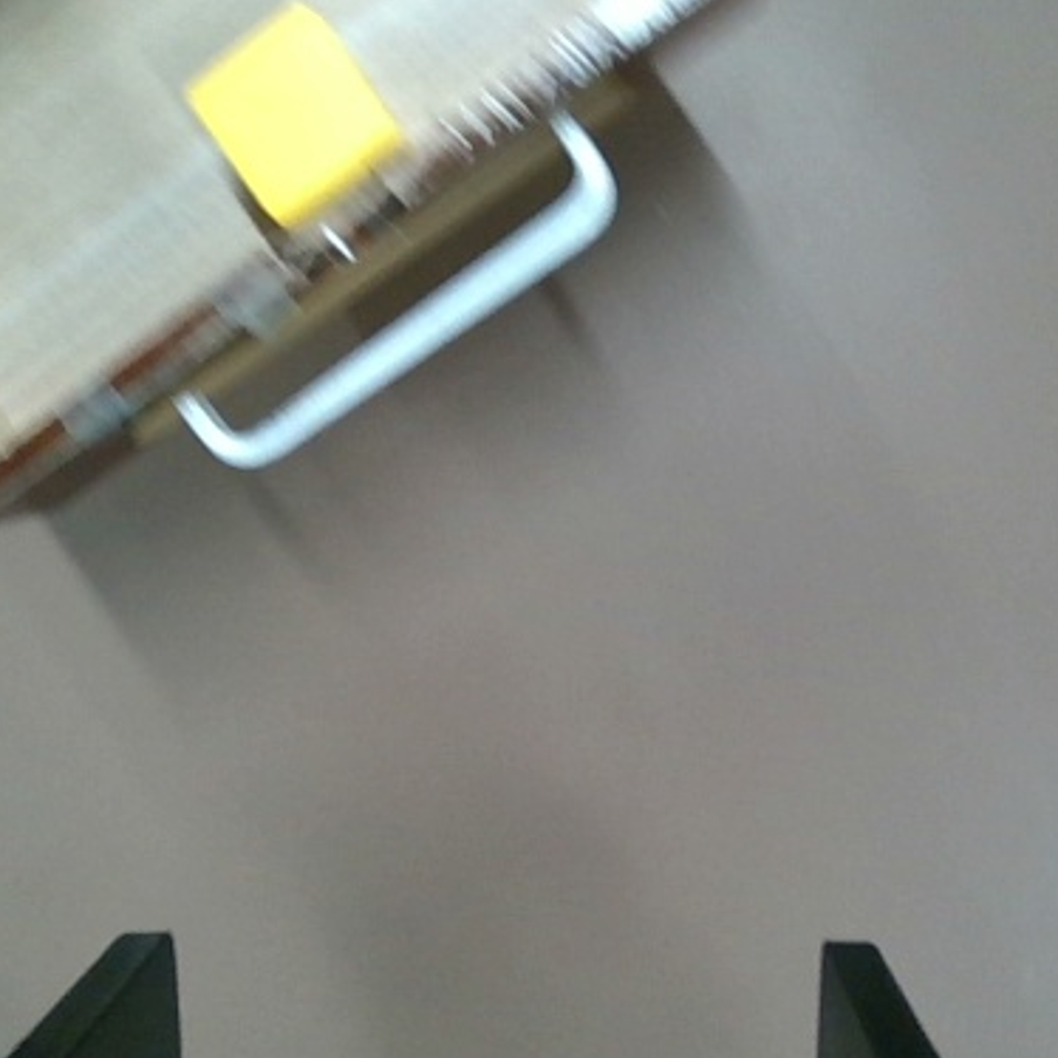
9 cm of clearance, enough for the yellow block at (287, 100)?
Yes
